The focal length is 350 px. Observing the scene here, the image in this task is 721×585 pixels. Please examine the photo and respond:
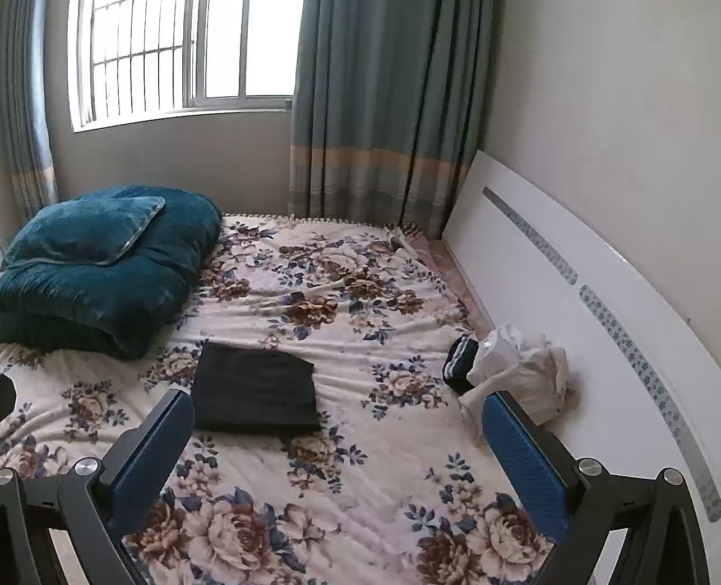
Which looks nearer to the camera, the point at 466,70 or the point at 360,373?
the point at 360,373

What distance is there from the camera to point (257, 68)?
140.4cm

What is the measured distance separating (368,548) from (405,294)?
0.803m

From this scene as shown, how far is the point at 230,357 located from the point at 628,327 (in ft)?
3.257

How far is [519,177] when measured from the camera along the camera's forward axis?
1124 mm

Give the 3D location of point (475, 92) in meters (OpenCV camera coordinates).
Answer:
(0.539, -0.915, 1.327)

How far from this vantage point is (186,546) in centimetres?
45.8

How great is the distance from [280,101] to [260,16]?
0.491m

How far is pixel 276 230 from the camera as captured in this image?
4.538 ft

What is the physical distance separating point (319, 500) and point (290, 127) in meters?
1.472

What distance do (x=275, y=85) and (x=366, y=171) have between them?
2.161ft

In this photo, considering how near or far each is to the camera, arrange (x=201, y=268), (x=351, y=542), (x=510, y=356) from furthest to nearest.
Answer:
(x=201, y=268) > (x=510, y=356) > (x=351, y=542)

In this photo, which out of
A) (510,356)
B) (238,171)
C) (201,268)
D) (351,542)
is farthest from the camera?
(238,171)

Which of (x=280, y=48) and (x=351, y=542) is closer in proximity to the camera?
(x=351, y=542)

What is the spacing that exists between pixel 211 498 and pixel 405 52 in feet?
5.639

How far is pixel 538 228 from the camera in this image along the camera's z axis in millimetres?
1003

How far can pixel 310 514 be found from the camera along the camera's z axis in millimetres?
583

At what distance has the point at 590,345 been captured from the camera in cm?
72.9

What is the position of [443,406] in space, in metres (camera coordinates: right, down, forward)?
(0.213, 0.286, 0.820)

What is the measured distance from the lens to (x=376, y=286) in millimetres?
1168

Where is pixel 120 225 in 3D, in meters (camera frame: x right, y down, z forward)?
(-0.753, -0.213, 0.880)

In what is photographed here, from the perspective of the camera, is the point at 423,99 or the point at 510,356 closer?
the point at 510,356

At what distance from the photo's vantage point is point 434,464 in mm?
699
